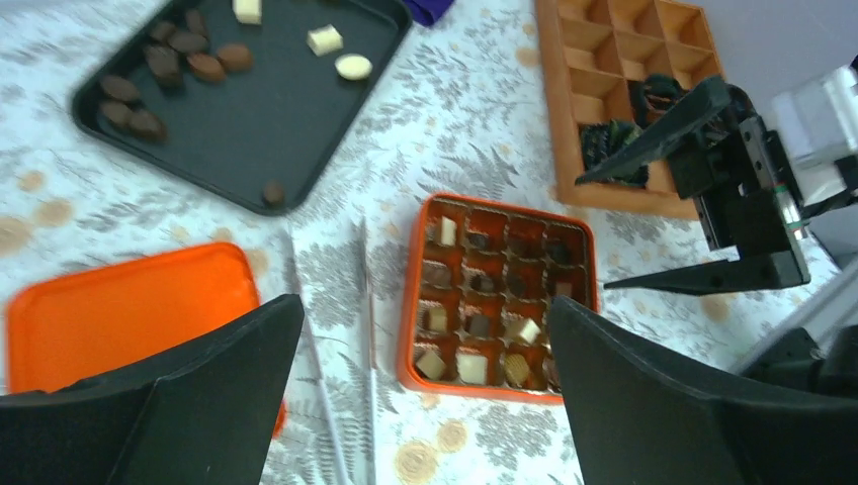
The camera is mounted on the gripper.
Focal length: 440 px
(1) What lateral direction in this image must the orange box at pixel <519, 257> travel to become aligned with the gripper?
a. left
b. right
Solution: a
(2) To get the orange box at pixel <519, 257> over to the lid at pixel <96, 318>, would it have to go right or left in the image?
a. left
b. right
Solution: a
